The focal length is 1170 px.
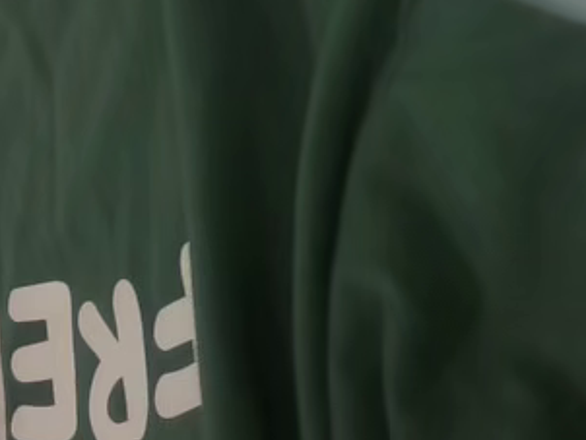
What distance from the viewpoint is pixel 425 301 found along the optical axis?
0.261 meters

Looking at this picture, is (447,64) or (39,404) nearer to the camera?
(447,64)

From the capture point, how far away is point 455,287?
0.841ft

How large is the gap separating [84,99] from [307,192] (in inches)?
4.97

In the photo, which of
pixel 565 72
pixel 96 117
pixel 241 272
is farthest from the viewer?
pixel 96 117

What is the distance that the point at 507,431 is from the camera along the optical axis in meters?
0.245

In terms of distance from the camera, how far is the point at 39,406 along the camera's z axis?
391 mm

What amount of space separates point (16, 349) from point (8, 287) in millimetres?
22

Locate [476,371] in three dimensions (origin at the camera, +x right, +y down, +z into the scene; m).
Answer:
(0.039, 0.032, 0.251)

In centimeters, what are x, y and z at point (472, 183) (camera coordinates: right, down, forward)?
(3.9, -0.8, 25.5)

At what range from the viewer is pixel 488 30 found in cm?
25.5

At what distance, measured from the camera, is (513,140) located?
0.248 meters

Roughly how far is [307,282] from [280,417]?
36 mm

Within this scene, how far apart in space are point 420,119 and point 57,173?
0.166m

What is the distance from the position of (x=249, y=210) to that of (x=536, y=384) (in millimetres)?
93

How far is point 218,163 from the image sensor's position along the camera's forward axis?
0.305 meters

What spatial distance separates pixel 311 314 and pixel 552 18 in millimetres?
91

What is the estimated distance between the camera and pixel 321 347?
0.283m

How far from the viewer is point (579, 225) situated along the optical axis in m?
0.237

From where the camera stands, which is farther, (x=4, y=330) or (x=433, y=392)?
(x=4, y=330)

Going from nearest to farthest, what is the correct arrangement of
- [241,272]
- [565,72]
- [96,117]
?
[565,72], [241,272], [96,117]

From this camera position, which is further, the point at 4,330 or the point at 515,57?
the point at 4,330

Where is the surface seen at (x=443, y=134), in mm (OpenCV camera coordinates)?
(33, -19, 261)
